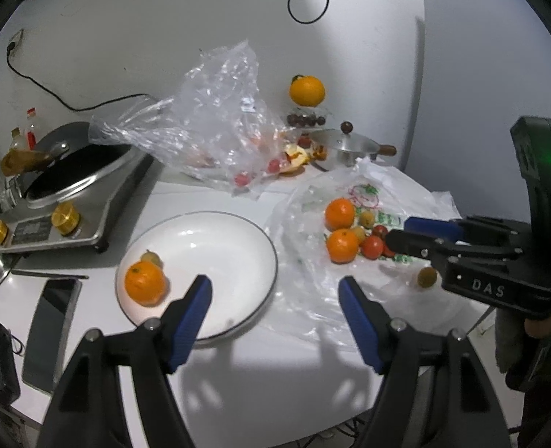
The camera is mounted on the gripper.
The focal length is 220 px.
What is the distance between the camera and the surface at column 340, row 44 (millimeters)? 535
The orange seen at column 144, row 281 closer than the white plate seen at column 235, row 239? yes
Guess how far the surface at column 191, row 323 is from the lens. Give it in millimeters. 84
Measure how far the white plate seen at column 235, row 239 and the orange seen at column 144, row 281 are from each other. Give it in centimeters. 12.2
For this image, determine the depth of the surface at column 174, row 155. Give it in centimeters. 37.6
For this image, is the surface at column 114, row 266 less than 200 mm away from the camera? no
